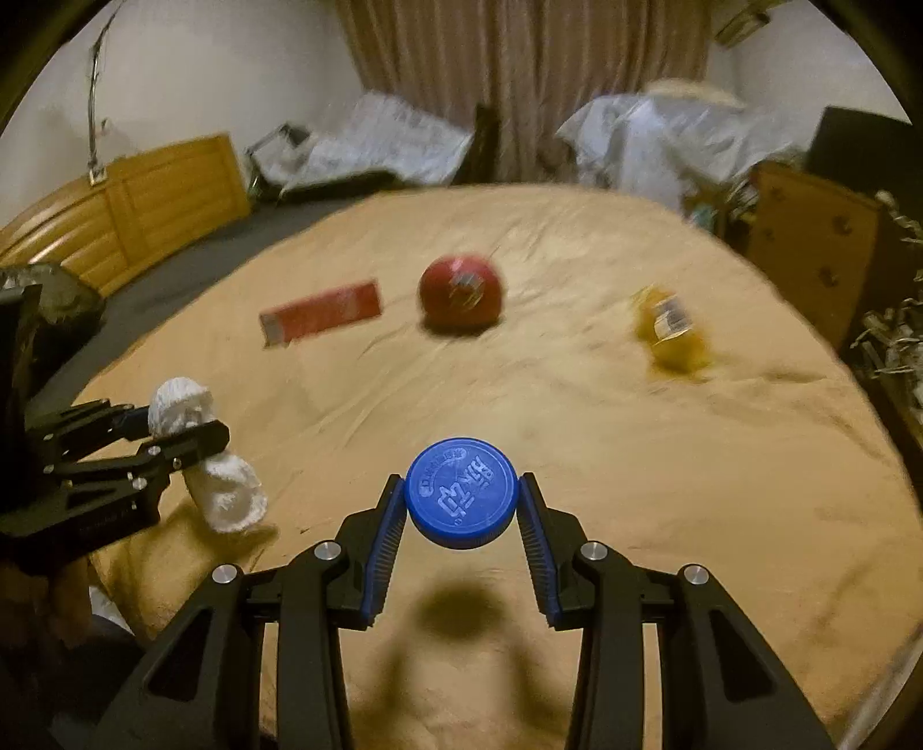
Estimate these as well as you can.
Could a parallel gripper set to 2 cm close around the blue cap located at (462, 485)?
nope

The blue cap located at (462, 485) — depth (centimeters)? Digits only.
11.0

